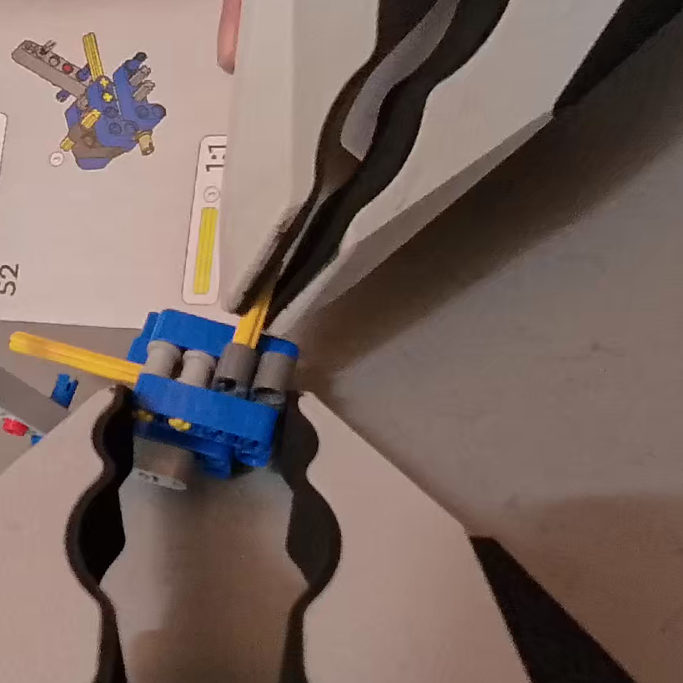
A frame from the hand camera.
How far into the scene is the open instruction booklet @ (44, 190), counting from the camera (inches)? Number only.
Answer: 8
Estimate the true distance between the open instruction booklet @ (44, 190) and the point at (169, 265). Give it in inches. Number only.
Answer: 2
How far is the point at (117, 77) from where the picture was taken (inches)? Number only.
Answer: 8
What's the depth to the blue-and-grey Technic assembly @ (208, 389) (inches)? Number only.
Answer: 5
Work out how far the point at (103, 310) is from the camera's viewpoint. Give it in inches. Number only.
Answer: 7
